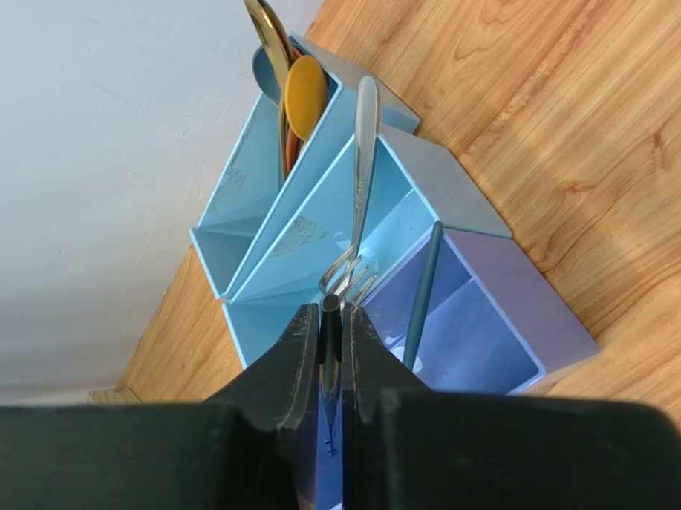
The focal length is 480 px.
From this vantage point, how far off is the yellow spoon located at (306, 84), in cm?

25.9 cm.

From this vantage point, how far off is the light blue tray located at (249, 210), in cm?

38.4 cm.

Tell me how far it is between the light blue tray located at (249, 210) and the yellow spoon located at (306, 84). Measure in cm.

14.5 cm.

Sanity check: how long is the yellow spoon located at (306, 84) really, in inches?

1.7 in.

